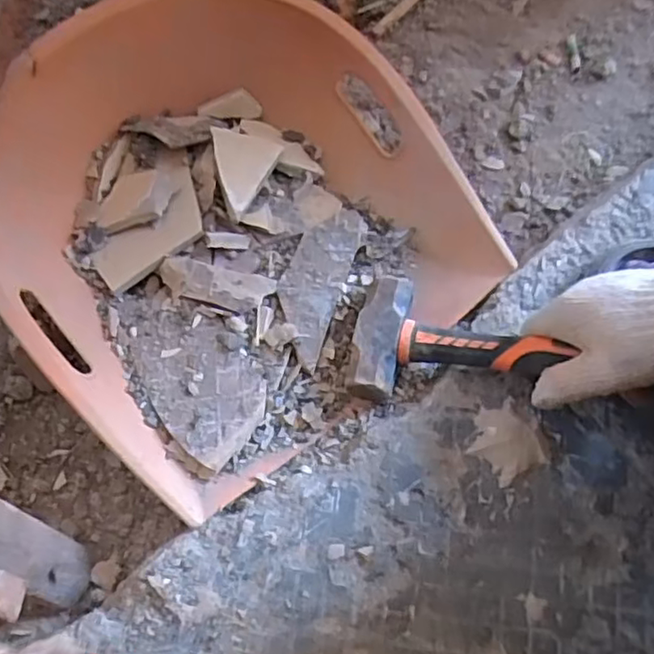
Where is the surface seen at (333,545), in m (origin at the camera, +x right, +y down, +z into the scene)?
(0.005, 0.172, 0.486)

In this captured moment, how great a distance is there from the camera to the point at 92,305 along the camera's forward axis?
58.7 centimetres

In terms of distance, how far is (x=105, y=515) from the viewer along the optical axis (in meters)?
0.562

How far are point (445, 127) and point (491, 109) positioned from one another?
0.183ft

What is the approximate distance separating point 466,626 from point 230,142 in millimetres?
481

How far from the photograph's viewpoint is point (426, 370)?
554 mm

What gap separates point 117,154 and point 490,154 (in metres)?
0.399

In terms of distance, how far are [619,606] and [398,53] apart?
617 mm

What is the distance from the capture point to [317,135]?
66.0cm

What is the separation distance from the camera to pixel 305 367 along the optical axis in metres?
0.556

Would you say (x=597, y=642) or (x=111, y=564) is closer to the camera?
(x=597, y=642)

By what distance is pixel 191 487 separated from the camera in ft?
1.664

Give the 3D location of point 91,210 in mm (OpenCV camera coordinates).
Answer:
(-237, -117, 623)

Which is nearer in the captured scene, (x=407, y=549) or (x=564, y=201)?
(x=407, y=549)

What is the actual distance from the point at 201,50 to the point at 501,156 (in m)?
0.338

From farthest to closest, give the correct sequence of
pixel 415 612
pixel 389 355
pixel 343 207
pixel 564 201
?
pixel 564 201 → pixel 343 207 → pixel 389 355 → pixel 415 612

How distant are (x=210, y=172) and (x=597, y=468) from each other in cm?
43.8

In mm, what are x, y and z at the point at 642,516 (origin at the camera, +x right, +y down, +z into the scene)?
(251, 153, 520)

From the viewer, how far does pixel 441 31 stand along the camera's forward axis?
0.791 metres

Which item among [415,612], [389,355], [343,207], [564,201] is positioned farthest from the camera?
[564,201]

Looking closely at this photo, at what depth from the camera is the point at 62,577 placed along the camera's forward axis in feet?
1.632

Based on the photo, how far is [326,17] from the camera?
0.624 metres

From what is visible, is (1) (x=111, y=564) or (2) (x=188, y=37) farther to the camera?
(2) (x=188, y=37)
